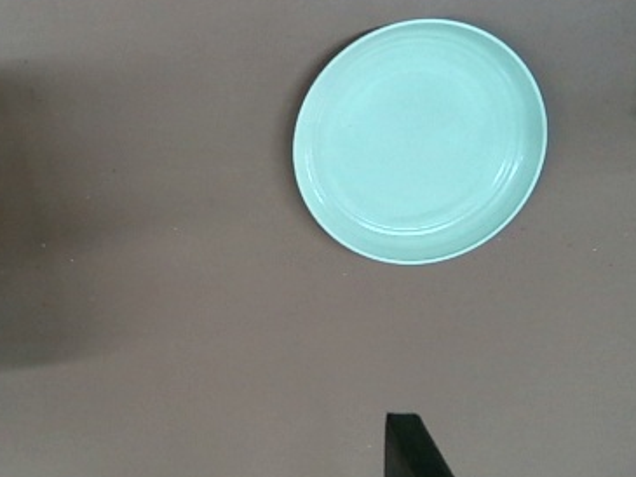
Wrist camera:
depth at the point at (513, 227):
599 mm
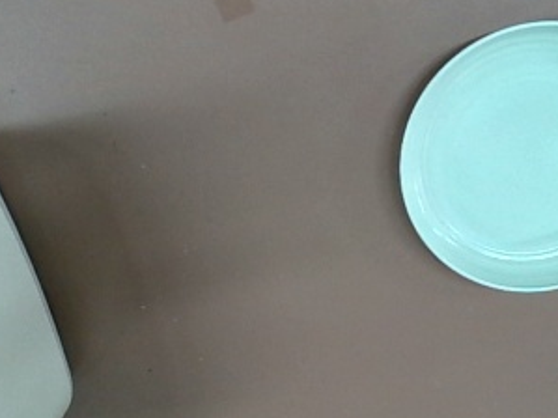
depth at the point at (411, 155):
519 mm
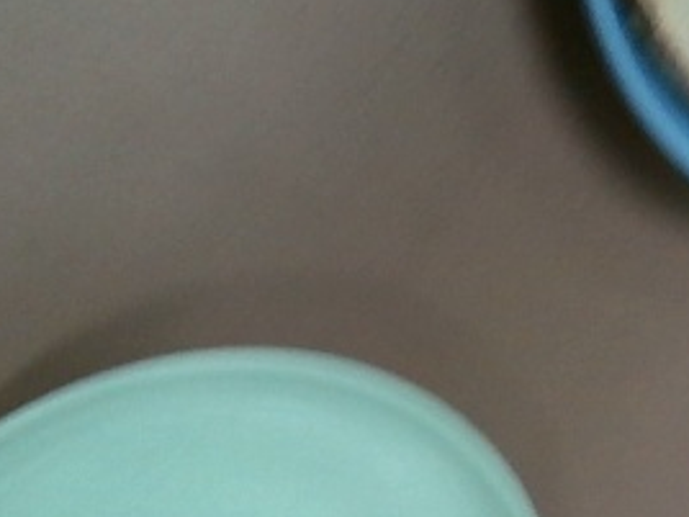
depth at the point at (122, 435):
256 mm
